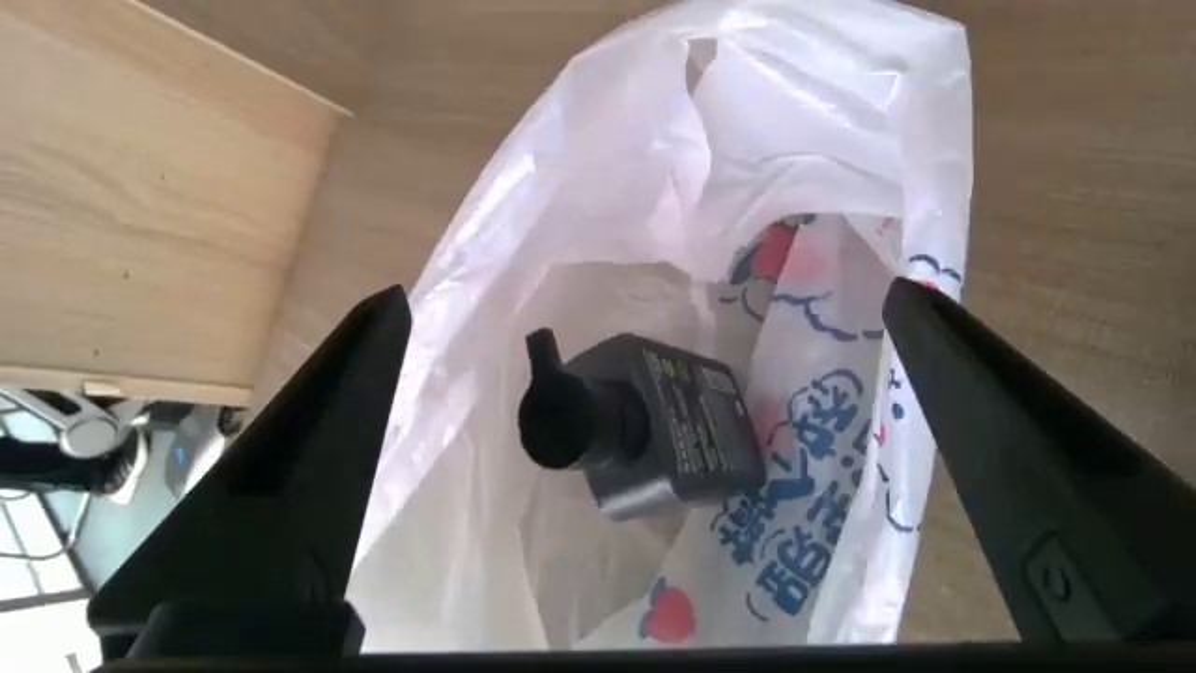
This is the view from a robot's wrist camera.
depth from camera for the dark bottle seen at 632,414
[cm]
The depth is 20.1cm.
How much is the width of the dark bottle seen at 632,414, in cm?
Close to 6.2cm.
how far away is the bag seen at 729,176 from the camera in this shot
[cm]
Estimated at 24.0cm.
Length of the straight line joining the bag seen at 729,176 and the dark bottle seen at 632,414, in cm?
I get 10.6cm.
